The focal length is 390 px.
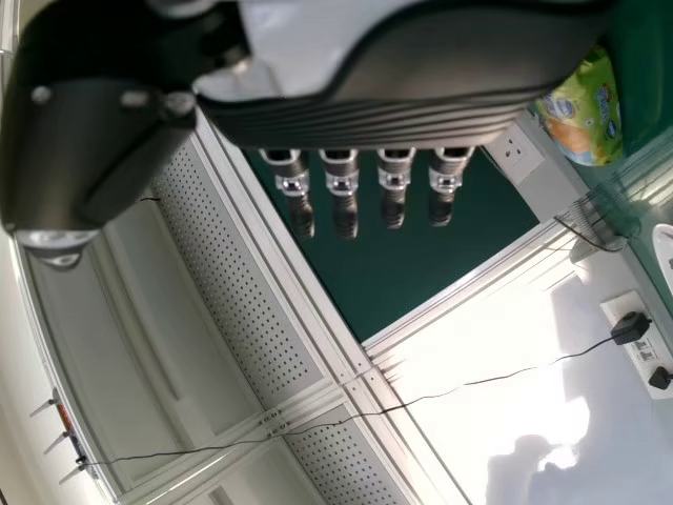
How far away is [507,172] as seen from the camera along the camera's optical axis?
0.685 metres

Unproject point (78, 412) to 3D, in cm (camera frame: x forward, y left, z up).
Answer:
(62.0, 54.7, -31.2)

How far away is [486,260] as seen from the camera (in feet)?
2.460

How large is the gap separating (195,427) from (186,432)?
0.028 m

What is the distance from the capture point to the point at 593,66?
18.5cm

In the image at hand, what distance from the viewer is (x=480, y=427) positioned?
77.6 centimetres

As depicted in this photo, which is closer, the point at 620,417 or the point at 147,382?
the point at 620,417

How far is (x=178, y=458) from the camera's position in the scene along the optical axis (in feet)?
2.388

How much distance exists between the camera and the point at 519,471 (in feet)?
2.431

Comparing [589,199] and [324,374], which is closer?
[589,199]

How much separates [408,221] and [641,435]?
662 mm

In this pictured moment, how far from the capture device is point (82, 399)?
2.126 ft

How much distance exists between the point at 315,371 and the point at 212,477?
0.341 m

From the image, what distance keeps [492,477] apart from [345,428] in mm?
355

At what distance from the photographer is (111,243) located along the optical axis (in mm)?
932

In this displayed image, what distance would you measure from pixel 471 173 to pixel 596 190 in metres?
0.254

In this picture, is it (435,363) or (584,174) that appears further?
(435,363)

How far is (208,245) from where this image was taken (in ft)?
3.342

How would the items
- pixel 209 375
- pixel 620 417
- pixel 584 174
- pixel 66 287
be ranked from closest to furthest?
pixel 584 174 → pixel 620 417 → pixel 66 287 → pixel 209 375

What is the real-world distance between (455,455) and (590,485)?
0.310 m

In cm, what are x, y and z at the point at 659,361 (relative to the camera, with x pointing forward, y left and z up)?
(54.5, -51.1, -18.5)

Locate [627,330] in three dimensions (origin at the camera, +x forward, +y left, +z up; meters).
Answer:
(0.539, -0.424, -0.124)

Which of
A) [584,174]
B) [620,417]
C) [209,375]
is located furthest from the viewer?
[209,375]
